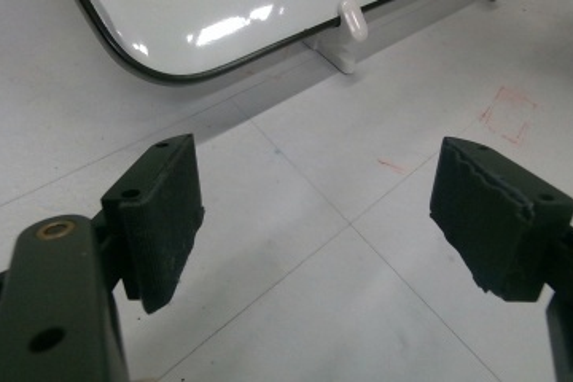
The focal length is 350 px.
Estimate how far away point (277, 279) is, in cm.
13.7
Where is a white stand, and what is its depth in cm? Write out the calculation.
Pixel: (335, 42)
Edges: (326, 58), (363, 19)
Span in pixels = sqrt((363 - 326)^2 + (58 - 19)^2) = 54 px
Physical span ≈ 3.1 cm
Distance = focal length * physical span / span in pixels = 350 * 3.1 / 54 = 20.1 cm
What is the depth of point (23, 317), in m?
0.051
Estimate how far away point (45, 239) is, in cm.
6.7
